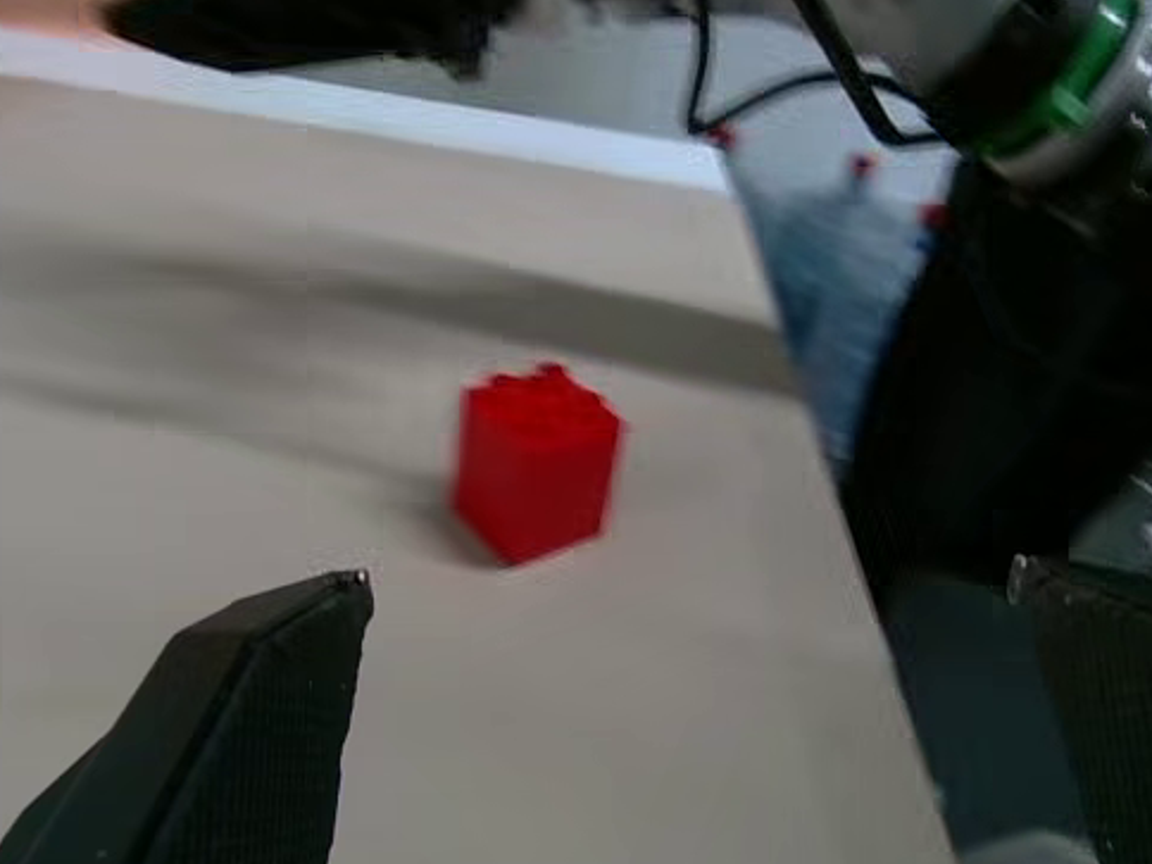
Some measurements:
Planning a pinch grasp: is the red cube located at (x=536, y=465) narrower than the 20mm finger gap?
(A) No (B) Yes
A
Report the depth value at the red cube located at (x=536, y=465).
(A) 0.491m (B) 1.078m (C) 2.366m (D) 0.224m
D
